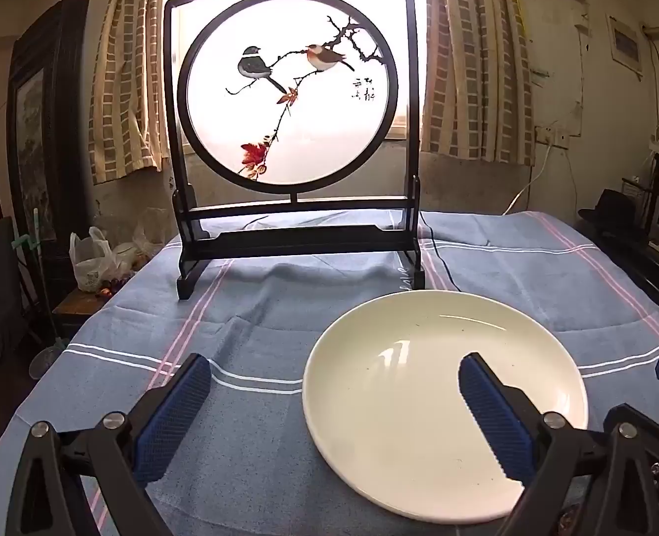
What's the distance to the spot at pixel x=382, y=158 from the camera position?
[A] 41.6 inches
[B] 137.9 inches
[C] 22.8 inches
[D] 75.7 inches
A
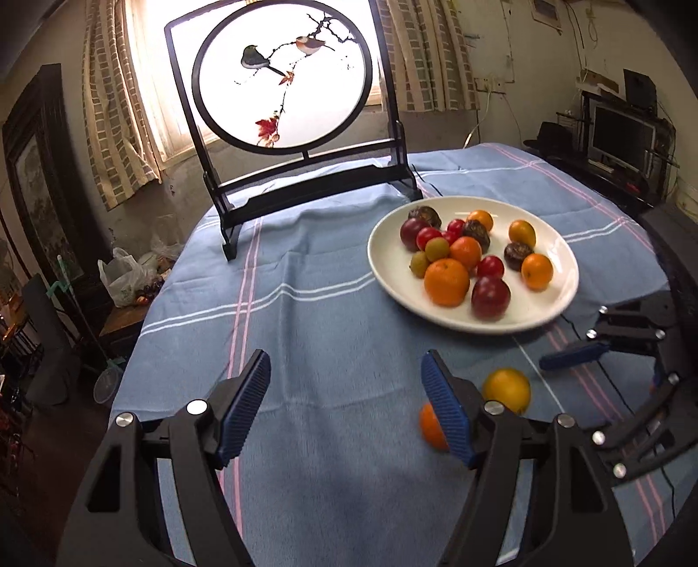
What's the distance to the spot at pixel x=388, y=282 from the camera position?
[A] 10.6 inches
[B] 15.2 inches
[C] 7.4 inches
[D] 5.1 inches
A
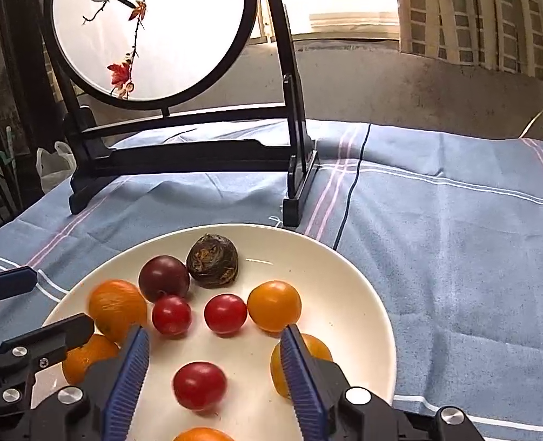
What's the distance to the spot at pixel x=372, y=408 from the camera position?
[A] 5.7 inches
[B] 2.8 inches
B
